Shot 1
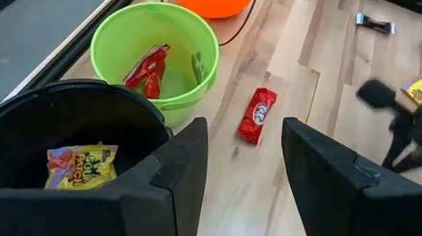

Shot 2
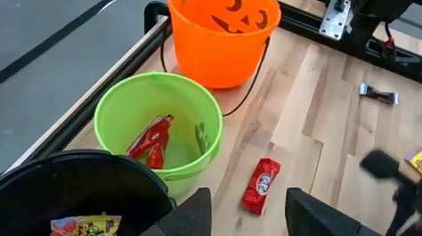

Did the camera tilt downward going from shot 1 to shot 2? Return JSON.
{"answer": "no"}

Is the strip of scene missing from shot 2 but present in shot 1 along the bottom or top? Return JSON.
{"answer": "bottom"}

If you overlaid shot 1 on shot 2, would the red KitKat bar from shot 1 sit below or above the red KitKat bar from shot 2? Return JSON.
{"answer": "above"}

